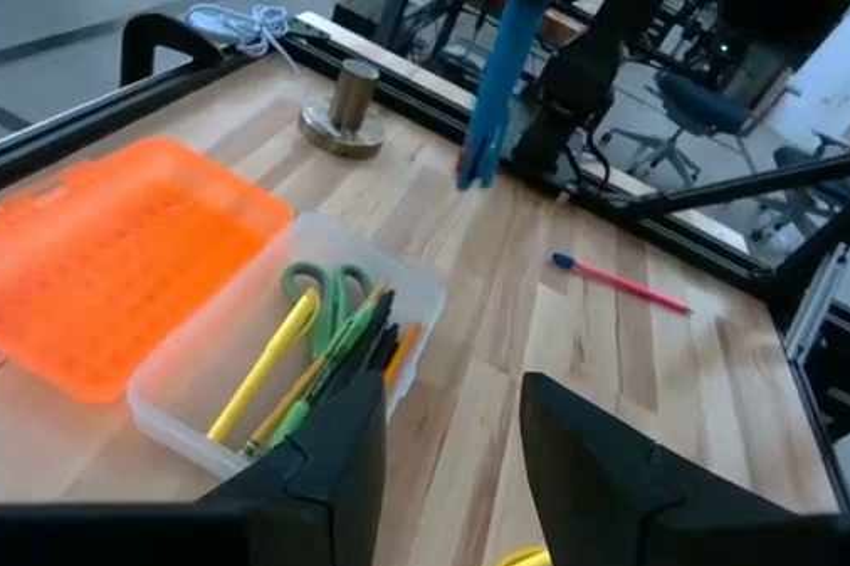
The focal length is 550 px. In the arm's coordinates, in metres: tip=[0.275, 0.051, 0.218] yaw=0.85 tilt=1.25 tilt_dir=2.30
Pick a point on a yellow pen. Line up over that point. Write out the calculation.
Yellow pen: at (298, 321)
Where the gripper would land: below the image
Error right in the image ≈ -0.028 m
Error up in the image ≈ 0.208 m
Image right, in the arm's axes = (cos(yaw), sin(yaw)) = (cos(0.85), sin(0.85)) = (0.660, 0.751)
Image up, in the arm's axes = (-sin(yaw), cos(yaw)) = (-0.751, 0.660)
Move = error right × image right + error up × image up = -0.028 × (0.660, 0.751) + 0.208 × (-0.751, 0.660) = (-0.175, 0.116) m
Goal = tip + move = (0.275, 0.051) + (-0.175, 0.116) = (0.100, 0.167) m
Distance to move = √((-0.175)² + 0.116²) = 0.210 m
Lined up to begin with (within 0.02 m)? 0.210 ≥ 0.02, so no
